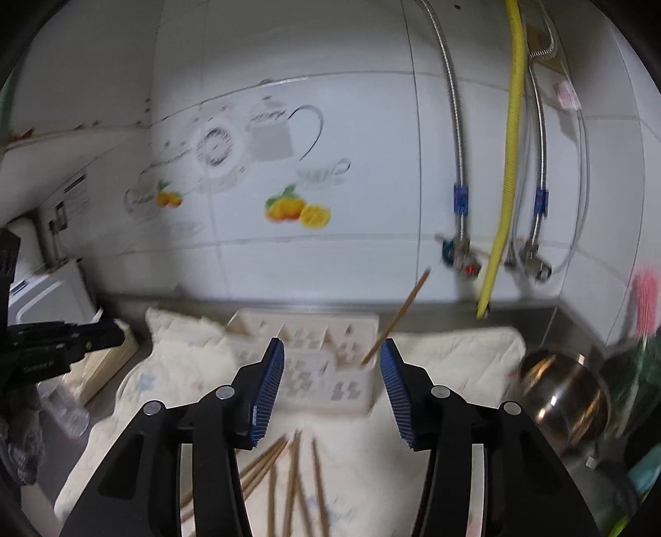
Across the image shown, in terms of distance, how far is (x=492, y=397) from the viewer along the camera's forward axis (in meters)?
0.32

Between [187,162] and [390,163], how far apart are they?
0.33 m

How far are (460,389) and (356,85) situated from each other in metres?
0.49

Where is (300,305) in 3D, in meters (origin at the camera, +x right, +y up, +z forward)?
(-0.050, -0.041, 0.428)

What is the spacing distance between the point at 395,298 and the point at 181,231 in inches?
15.71

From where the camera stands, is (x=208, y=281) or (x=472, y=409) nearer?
(x=472, y=409)

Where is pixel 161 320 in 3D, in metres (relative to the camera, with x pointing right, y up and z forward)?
(-0.348, -0.082, 0.438)

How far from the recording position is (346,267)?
398 mm

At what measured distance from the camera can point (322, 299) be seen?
1.404 ft

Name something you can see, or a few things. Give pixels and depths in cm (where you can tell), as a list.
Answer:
- yellow hose (510, 165): 24.5 cm
- white slotted utensil caddy (314, 371): 29.5 cm
- steel pot (566, 405)

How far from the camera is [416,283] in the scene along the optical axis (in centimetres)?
39.2

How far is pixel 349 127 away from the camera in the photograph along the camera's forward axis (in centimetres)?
30.4

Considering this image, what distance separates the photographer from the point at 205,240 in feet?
1.34

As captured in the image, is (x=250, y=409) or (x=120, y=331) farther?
(x=120, y=331)

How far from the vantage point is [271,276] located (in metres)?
0.42

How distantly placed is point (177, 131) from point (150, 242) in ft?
0.76

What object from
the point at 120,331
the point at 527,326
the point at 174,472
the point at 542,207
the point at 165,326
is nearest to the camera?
the point at 174,472

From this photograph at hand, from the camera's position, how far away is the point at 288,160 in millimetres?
335
